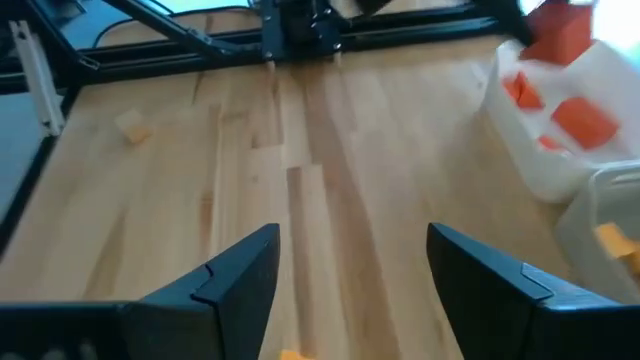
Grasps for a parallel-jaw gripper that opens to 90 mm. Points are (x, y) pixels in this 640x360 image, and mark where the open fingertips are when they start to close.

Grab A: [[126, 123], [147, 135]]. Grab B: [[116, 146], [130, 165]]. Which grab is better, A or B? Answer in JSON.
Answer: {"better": "A", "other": "misses"}

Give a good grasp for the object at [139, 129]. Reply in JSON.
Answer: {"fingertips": [[125, 144], [145, 115]]}

